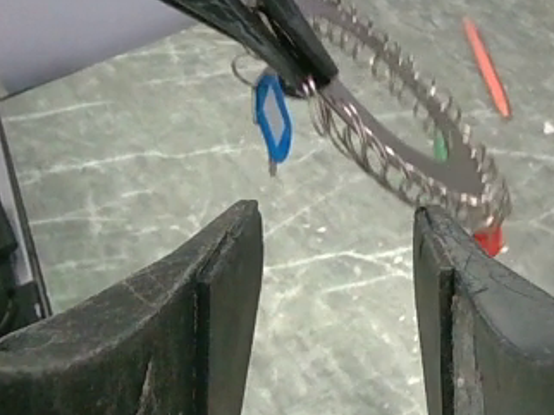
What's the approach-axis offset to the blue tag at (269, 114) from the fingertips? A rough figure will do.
Looks like 10 cm.
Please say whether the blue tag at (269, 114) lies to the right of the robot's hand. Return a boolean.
False
